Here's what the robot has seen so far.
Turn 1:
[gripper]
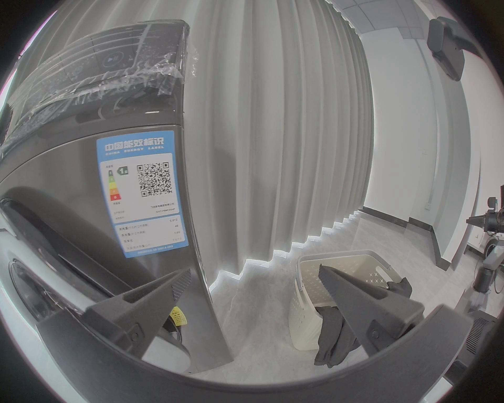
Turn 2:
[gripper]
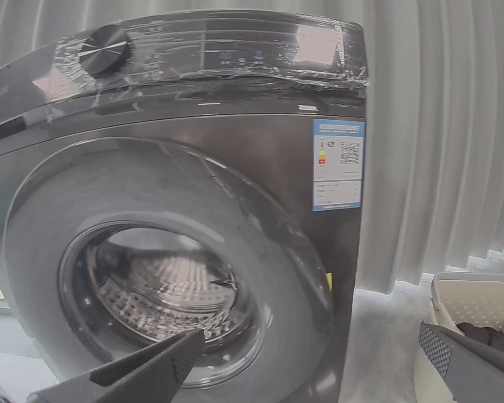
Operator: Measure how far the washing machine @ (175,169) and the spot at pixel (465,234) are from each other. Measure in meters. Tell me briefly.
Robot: approx 1.366 m
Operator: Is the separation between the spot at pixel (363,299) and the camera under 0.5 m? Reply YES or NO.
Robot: NO
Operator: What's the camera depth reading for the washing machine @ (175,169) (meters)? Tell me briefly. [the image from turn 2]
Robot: 0.224 m or so.
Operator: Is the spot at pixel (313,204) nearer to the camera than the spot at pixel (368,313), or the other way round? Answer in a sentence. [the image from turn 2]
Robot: The spot at pixel (313,204) is nearer.
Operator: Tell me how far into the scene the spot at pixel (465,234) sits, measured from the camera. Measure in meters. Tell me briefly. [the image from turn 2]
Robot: Roughly 0.869 m from the viewpoint.
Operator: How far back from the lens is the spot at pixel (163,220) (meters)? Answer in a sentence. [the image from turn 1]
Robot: The camera is 0.111 m from the spot at pixel (163,220).
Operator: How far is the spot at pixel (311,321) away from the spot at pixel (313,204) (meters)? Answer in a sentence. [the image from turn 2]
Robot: That's roughly 0.152 m.
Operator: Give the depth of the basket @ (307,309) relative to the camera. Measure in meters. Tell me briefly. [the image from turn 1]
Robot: Roughly 0.291 m.
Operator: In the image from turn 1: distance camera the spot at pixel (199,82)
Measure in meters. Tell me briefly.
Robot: About 0.408 m.
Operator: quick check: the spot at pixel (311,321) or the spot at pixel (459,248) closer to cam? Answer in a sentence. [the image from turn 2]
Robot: It looks like the spot at pixel (311,321) is nearer.
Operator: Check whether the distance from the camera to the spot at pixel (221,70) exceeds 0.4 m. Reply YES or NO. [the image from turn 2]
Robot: NO
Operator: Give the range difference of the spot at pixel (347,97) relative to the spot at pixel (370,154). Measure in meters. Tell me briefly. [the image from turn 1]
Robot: -0.586 m, approximately.
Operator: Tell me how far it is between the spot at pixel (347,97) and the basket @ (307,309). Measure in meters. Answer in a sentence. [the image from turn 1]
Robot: It comes to 1.502 m.
